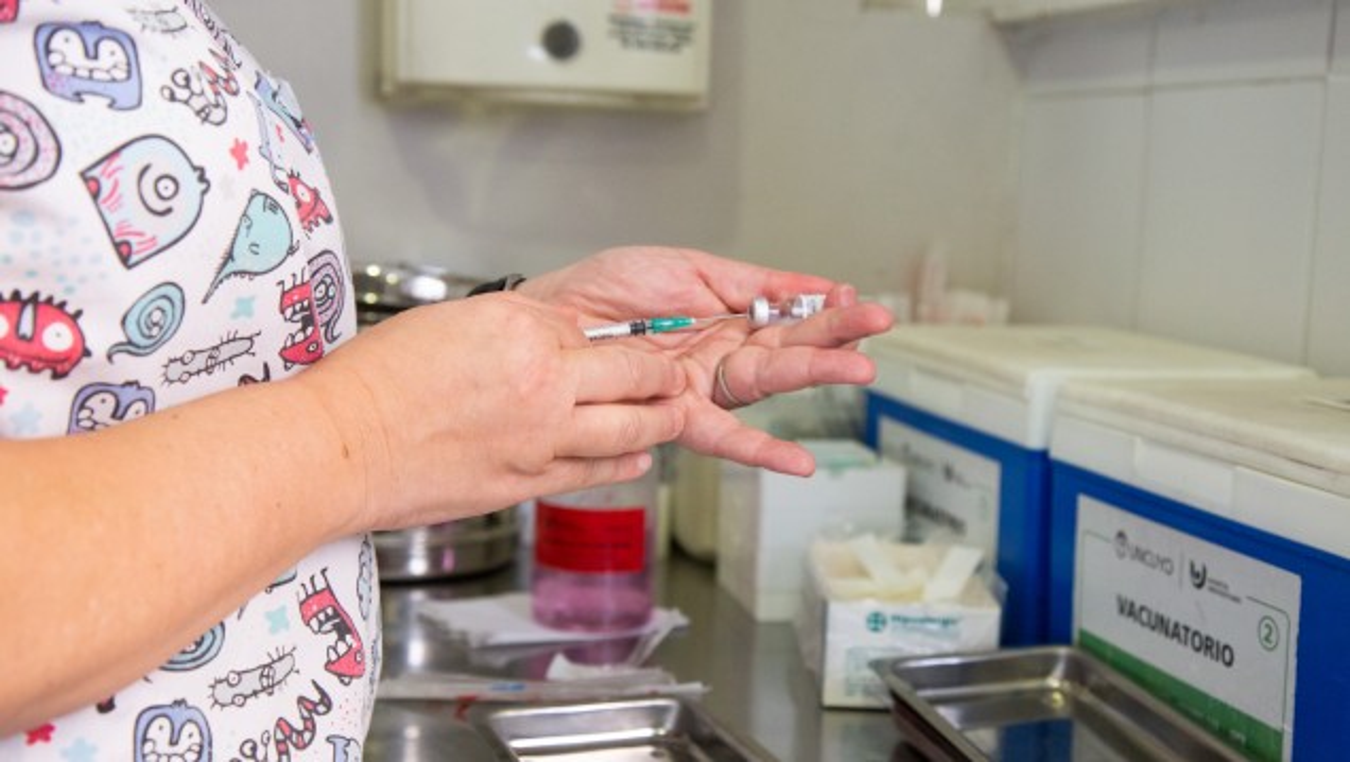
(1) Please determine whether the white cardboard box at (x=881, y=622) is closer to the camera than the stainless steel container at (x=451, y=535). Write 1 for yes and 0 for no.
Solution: 1
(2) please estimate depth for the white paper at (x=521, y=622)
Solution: about 60.9 in
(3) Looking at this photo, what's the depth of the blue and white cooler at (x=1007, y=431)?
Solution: about 58.0 in
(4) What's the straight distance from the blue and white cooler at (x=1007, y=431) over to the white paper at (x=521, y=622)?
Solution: about 13.5 in
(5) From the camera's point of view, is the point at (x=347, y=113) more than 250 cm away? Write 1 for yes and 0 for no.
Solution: 0
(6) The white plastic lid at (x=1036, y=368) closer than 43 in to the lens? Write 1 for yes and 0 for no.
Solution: 0
